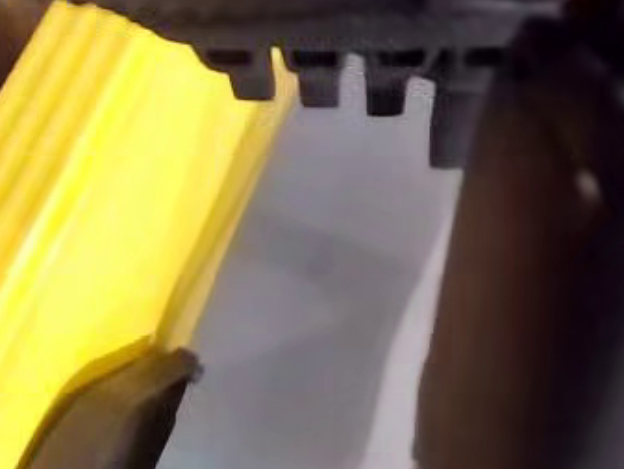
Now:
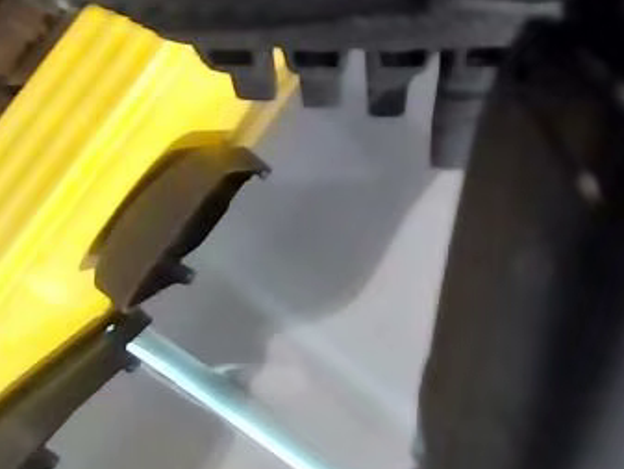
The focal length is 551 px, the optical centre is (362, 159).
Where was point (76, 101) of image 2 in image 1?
out of view
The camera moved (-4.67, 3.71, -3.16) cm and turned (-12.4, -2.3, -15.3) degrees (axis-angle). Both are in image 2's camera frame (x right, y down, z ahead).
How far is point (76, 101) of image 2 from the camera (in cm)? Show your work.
Same point in image 1: out of view, so can't triangulate
Depth by eye ≈ 27.4 cm
